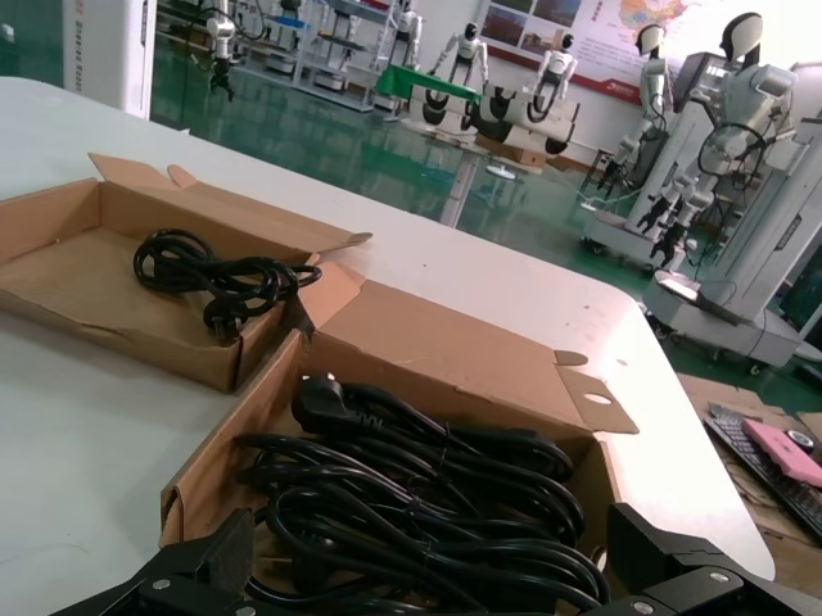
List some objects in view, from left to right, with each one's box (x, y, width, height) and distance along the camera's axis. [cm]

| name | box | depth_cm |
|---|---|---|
| cardboard box | [0, 155, 370, 236] | 45.9 |
| black power cable | [134, 228, 187, 113] | 44.3 |
| metal shelf rack | [157, 0, 245, 112] | 436.4 |
| cardboard box | [161, 264, 476, 290] | 42.5 |
| black power cable | [238, 379, 372, 236] | 28.0 |
| green cloth | [376, 65, 106, 38] | 389.6 |
| humanoid robot | [389, 0, 34, 69] | 430.9 |
| humanoid robot | [429, 23, 60, 63] | 405.4 |
| cardboard box | [475, 135, 73, 33] | 165.3 |
| humanoid robot | [533, 35, 45, 74] | 403.0 |
| humanoid robot | [599, 24, 74, 165] | 256.4 |
| humanoid robot | [640, 13, 156, 254] | 179.3 |
| cardboard box | [678, 375, 144, 224] | 92.8 |
| black keyboard | [704, 403, 118, 142] | 103.0 |

